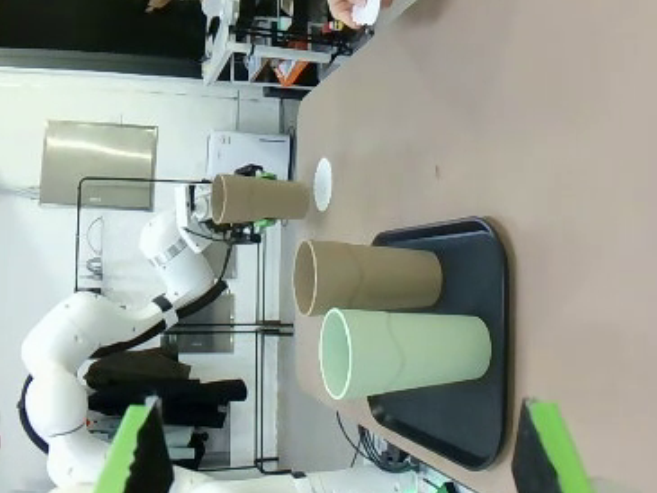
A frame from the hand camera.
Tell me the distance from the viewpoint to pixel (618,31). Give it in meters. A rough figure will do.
0.47 m

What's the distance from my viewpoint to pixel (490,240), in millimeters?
649 mm

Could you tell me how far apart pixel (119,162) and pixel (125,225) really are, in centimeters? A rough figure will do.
46 cm

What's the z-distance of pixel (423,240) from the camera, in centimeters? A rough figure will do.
78 cm

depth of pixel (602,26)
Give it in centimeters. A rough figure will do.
49 cm

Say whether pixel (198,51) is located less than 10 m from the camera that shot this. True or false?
true

